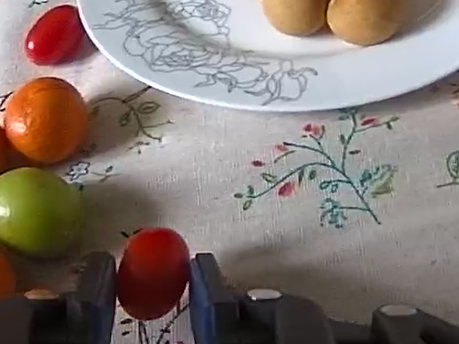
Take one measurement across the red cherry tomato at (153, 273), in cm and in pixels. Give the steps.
Actual size ≈ 2.2 cm
Edge pixels: (153, 227), (153, 319)
Size in the image = 319 − 227 = 92 px
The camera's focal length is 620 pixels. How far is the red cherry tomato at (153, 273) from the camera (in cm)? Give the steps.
Depth = focal length × actual size / size in the image = 620 × 2.2 / 92 = 14.8 cm
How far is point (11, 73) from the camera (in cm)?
27.2
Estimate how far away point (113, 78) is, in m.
0.253
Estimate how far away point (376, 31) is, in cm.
20.7
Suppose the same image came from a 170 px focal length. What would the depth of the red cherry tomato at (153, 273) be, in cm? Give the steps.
Depth = focal length × actual size / size in the image = 170 × 2.2 / 92 = 4.1 cm
